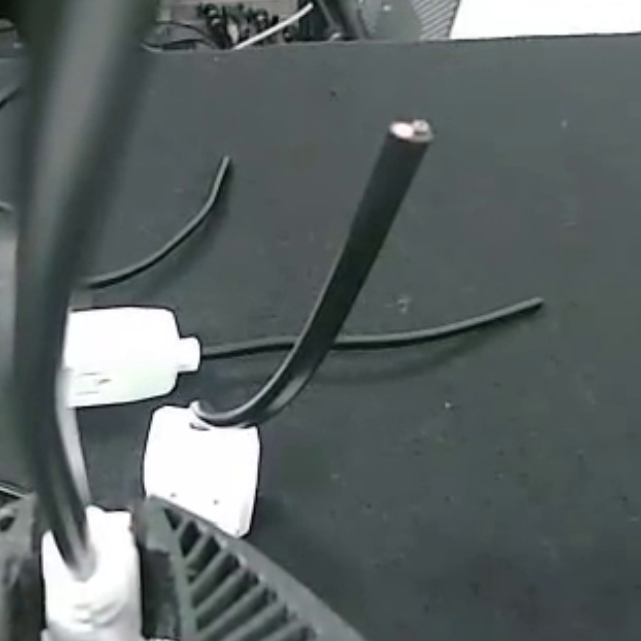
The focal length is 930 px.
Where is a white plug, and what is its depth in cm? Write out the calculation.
Pixel: (89, 629)
Edges: (46, 605), (141, 605)
Span in the image = 141 − 46 = 95 px
Actual span ≈ 1.3 cm
Depth = focal length × actual span / span in the image = 930 × 1.3 / 95 = 12.7 cm
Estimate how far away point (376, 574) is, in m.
0.27
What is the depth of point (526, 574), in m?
0.27
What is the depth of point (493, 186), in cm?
34.7
